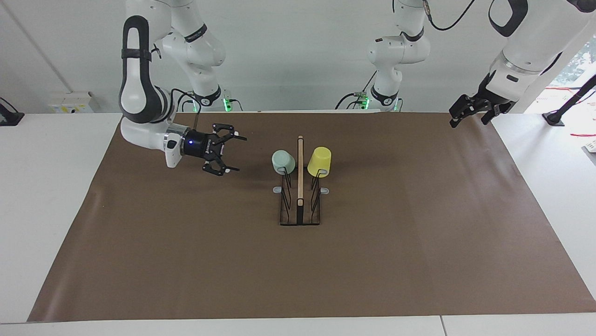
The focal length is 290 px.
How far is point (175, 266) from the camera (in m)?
0.86
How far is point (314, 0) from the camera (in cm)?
146.7
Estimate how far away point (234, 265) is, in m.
0.86
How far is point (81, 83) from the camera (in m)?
1.79
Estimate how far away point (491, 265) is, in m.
0.88
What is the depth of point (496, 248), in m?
0.91
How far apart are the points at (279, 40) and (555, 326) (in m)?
1.65
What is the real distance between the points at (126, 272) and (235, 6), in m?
1.31
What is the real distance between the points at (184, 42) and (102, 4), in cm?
73.8
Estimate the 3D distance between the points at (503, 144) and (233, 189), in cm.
109.8
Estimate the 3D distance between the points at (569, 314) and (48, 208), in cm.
163.3
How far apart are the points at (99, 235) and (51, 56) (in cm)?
136.7
